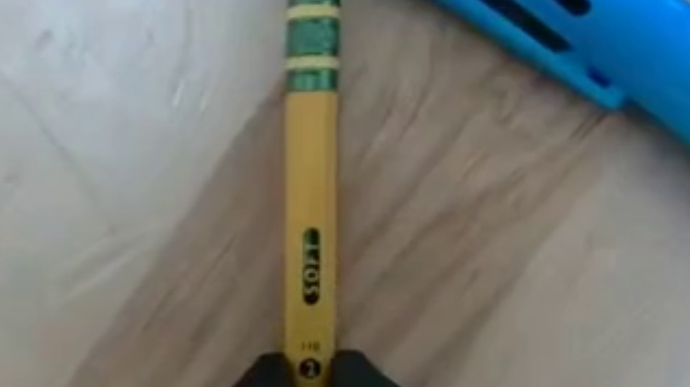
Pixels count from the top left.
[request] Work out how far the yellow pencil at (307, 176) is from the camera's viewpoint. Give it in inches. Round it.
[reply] Roughly 4 inches.
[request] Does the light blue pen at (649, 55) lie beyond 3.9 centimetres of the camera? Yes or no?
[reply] Yes.
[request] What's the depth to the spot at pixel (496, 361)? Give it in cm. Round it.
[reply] 10 centimetres.
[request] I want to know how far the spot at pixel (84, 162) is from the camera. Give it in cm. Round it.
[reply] About 9 centimetres.
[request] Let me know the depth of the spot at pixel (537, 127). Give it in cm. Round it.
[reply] Somewhere near 9 centimetres.
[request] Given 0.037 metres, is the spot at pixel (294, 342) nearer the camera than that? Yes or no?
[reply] No.
